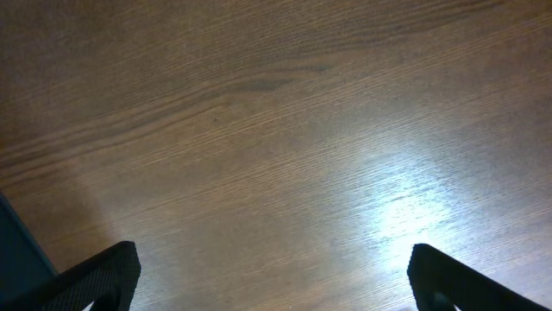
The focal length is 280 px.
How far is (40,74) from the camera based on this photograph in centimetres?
25.2

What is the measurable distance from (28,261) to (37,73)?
0.181 metres

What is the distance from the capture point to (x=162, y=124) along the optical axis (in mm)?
268

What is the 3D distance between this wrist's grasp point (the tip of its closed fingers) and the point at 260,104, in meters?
0.191

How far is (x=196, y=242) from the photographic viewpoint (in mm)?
300

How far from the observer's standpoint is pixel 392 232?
308 mm

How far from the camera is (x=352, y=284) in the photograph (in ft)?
1.057

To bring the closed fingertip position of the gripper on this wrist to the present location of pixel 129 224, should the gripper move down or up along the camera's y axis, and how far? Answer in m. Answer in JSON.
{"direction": "down", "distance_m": 0.038}

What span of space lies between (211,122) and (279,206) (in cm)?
11.0

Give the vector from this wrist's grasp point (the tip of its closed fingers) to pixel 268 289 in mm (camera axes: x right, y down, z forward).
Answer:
(-5, 120, 224)

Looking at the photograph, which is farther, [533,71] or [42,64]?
[533,71]

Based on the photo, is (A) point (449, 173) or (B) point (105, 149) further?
(A) point (449, 173)

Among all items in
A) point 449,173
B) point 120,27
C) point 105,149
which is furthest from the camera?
point 449,173

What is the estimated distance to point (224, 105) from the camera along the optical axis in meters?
0.266

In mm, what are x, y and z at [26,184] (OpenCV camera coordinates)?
(-246, 30, 276)

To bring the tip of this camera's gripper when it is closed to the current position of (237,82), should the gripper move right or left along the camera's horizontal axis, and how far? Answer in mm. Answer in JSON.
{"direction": "left", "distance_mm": 33}

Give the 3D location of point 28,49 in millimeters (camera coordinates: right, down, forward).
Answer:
(-218, -93, 247)

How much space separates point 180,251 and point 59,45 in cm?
22.8

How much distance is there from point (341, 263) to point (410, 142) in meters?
0.152

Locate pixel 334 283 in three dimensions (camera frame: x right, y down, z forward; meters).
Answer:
(0.070, 0.149, 0.321)

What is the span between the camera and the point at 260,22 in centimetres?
25.0

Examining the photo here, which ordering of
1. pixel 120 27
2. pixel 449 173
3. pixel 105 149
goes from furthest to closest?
pixel 449 173 → pixel 105 149 → pixel 120 27

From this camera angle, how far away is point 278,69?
26.0 cm

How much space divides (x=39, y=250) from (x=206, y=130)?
21.9cm

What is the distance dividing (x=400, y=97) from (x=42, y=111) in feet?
1.118

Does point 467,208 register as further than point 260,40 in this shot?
Yes

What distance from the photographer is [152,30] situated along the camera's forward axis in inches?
9.73
